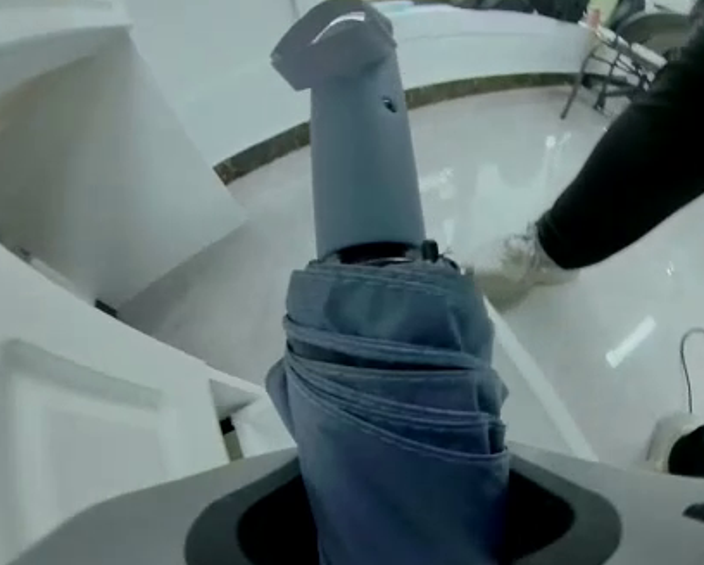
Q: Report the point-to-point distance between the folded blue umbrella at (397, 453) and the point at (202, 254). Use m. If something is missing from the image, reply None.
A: 0.957 m.
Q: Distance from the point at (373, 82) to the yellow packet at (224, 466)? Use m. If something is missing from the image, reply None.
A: None
